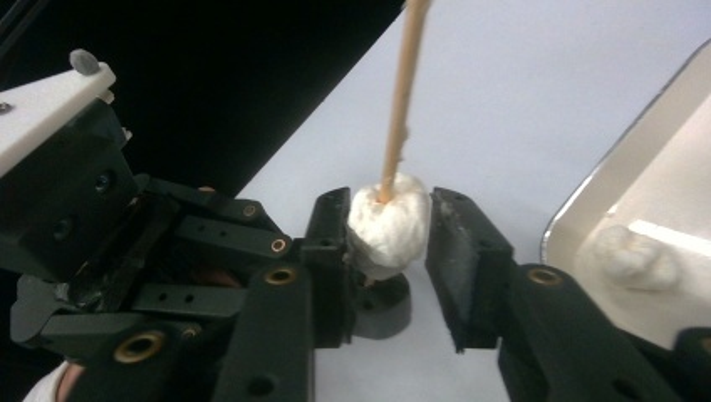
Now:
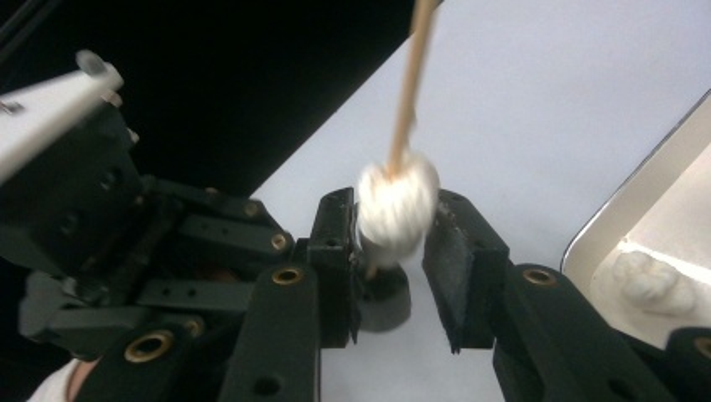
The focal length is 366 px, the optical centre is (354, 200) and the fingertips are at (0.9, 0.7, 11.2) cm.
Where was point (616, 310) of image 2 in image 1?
[598, 289]
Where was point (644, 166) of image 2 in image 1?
[628, 135]
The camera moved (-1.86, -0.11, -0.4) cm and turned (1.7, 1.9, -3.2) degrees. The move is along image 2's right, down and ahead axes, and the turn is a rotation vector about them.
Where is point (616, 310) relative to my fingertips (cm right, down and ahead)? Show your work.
Match in image 1: (598, 289)
Lens distortion: small
Without the rotation = (598, 289) rotated by (-1.7, -1.9, 3.2) degrees = (577, 312)
Disparity in x = 577 - 616 = -39 px
Pixels from centre = 577 - 354 = 223 px
Depth = (focal length * move right - pixels from centre * move ahead) / disparity = (366 * (-1.86) - 223 * (-0.4)) / (-39) = (-680.76 - (-89.2)) / (-39) = -591.56 / (-39) = 15.2 cm
Right of the camera = (x - centre x) * depth / focal length = (616 - 354) * 15.2 / 366 = 10.9 cm
Down from the camera = (y - centre y) * depth / focal length = (310 - 200) * 15.2 / 366 = 4.6 cm
From the fingertips = (right, down, depth) - fingertips = (10.9, 4.6, 15.2) - (0.9, 0.7, 11.2) = (10.0, 3.9, 4.0) cm
Between the fingers? no
